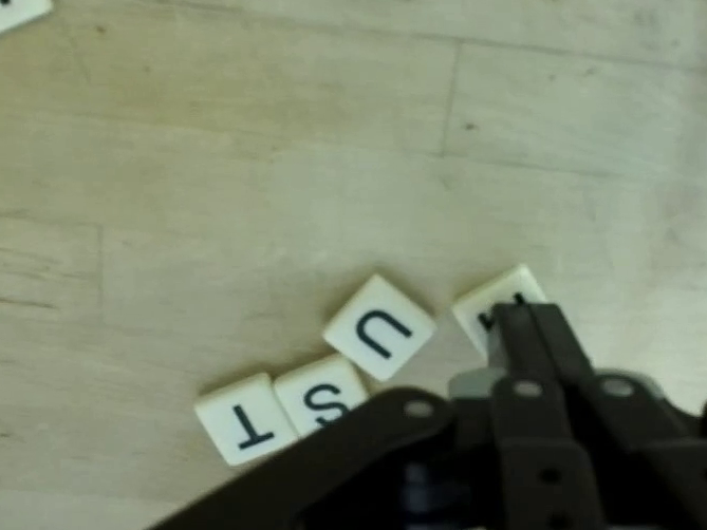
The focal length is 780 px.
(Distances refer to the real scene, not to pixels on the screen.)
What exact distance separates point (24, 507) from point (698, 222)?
17.1 cm

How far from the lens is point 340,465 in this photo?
0.345 ft

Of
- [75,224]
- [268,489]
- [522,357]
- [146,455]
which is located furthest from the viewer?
[146,455]

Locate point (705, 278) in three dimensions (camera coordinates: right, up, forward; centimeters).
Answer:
(7.8, -0.3, 16.9)

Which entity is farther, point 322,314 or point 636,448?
point 322,314

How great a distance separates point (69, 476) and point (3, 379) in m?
0.03

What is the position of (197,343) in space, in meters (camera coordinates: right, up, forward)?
(-0.035, -0.018, 0.175)

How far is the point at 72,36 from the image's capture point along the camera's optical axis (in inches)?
5.92

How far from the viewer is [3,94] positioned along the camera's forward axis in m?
0.15

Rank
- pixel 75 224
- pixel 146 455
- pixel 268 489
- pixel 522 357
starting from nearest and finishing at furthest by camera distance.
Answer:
1. pixel 268 489
2. pixel 522 357
3. pixel 75 224
4. pixel 146 455

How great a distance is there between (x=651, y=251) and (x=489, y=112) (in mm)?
48

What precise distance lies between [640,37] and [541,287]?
0.181 ft

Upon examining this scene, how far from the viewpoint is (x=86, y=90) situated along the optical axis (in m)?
0.15

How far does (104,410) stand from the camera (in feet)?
0.59

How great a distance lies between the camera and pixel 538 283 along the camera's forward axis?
169 millimetres

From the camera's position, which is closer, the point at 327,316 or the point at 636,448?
the point at 636,448

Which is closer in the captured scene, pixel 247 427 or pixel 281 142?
pixel 281 142

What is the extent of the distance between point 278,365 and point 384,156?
54mm

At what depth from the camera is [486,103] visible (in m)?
0.15

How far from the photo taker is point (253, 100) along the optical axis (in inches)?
6.09

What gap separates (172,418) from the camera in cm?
18.2

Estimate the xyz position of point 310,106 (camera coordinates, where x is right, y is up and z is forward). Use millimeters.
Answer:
(-9, 32, 155)
